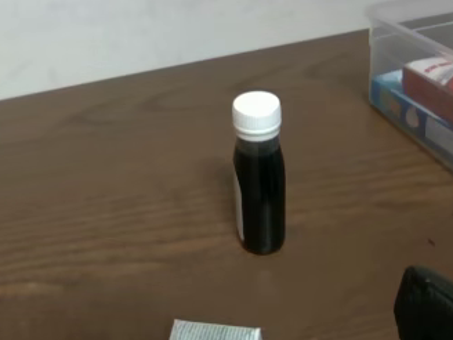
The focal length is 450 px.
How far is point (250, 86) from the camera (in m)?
0.545
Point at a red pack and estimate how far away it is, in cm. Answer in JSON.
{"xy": [448, 89], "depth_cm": 35.5}
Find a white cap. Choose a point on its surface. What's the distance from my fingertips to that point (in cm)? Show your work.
Where the fingertips would meet: pixel (168, 292), depth ≈ 9.5 cm
White cap: pixel (257, 104), depth ≈ 27.8 cm
Ahead = object depth − fingertip depth = 27.8 − 9.5 = 18.3 cm
Right of the fingertips ≈ 5.3 cm
Down from the fingertips ≈ -5.2 cm
Total distance = √(ahead² + right² + down²) = √(18.3² + 5.3² + (-5.2)²) = 19.7 cm
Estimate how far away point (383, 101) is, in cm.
44.6
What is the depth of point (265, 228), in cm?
30.9
